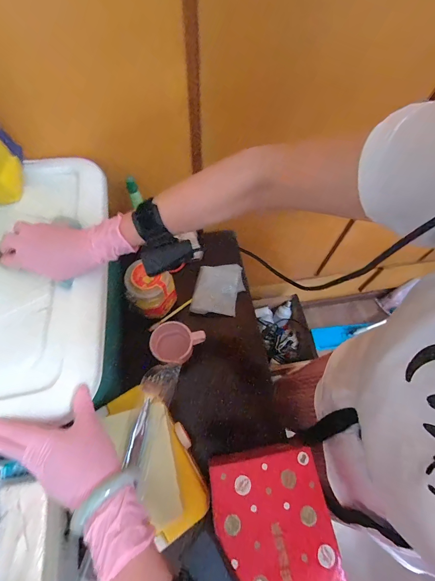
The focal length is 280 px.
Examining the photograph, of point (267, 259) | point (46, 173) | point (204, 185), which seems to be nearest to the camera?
point (204, 185)

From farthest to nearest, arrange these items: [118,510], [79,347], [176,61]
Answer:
[176,61] → [79,347] → [118,510]

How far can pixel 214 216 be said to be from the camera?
37.5 centimetres

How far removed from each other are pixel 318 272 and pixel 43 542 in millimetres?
1142

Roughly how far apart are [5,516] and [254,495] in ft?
1.173

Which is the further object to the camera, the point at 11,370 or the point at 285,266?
the point at 285,266

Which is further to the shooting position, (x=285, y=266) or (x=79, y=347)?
(x=285, y=266)

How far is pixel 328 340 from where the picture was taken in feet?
4.729

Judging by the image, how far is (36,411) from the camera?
0.333 meters

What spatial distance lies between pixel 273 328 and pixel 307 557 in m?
0.914

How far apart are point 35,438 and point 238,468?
0.255 m

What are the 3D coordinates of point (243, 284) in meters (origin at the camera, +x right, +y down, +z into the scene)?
(0.069, -0.015, 0.739)

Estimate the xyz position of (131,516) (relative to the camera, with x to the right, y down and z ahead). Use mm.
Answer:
(-76, 200, 249)

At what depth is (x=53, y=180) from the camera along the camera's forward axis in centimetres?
51.6

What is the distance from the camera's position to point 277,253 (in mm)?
1200

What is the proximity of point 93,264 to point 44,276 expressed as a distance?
0.075m

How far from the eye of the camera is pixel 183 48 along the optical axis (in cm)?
43.8

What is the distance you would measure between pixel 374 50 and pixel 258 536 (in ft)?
1.944

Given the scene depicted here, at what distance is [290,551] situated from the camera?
349 mm

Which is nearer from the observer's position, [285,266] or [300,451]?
[300,451]

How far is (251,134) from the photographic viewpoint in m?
0.538

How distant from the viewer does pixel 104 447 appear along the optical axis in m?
0.298

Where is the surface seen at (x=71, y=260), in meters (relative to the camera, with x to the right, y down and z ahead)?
(-0.215, -0.044, 0.413)
